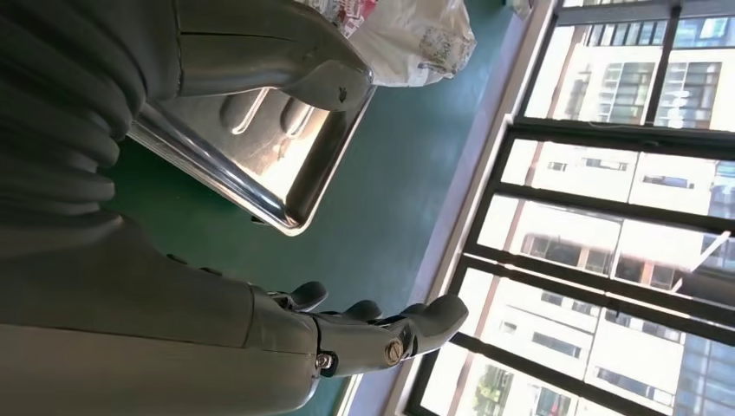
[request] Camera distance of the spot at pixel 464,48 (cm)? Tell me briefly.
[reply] From the lens, the spot at pixel 464,48 is about 31.3 centimeters away.
